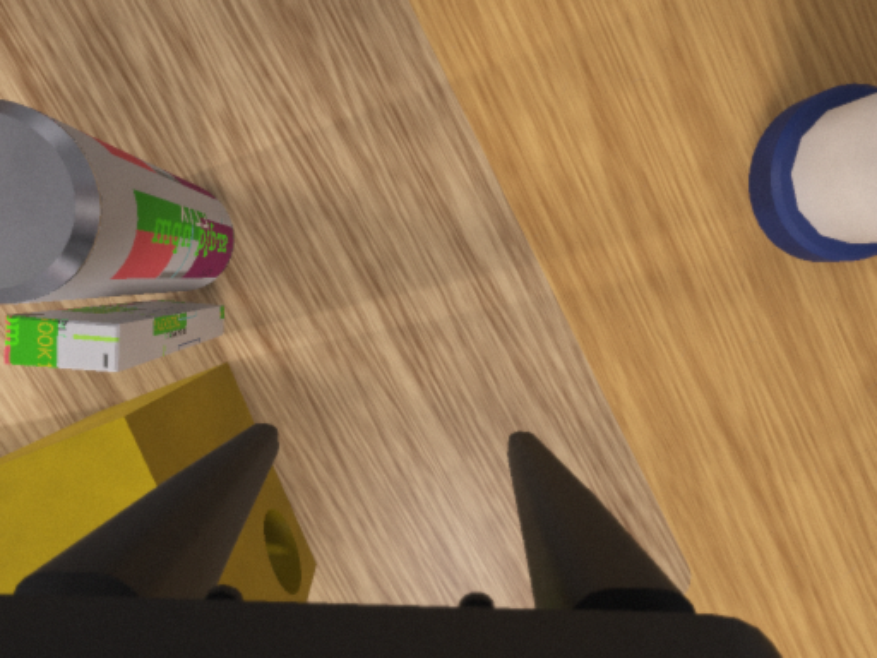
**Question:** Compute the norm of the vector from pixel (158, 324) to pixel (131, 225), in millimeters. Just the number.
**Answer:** 46

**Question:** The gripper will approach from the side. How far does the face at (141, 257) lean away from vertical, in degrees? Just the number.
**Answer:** 0

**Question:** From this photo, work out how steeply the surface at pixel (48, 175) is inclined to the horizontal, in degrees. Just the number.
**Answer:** 0

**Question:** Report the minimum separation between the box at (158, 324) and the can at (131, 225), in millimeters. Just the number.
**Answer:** 5

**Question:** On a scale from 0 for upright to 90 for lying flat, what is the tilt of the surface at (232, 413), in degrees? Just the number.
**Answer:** 0

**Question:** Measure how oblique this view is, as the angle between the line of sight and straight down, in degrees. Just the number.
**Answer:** 8

